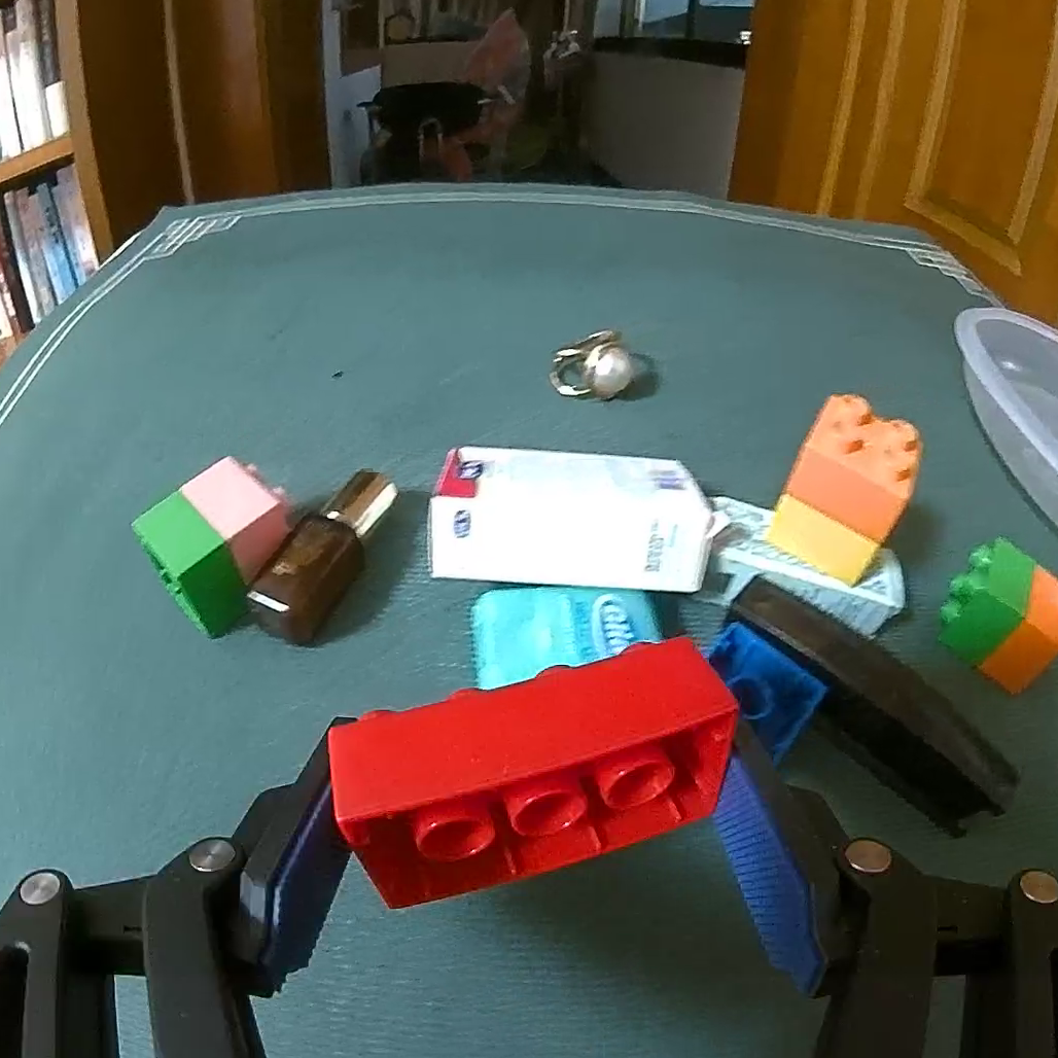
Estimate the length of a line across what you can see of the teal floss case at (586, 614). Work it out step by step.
Real size ≈ 5.2 cm
Edges: (472, 644), (654, 598)
Apparent size = √((654 - 472)² + (644 - 598)²) = 188 px
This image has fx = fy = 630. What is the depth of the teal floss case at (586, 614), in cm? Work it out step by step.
Distance = focal length × real size / apparent size = 630 × 5.2 / 188 = 17.4 cm
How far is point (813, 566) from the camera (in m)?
0.175
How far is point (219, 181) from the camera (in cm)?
68.4
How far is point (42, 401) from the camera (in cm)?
25.7
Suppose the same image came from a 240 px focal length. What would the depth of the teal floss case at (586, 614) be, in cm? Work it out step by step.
Distance = focal length × real size / apparent size = 240 × 5.2 / 188 = 6.6 cm
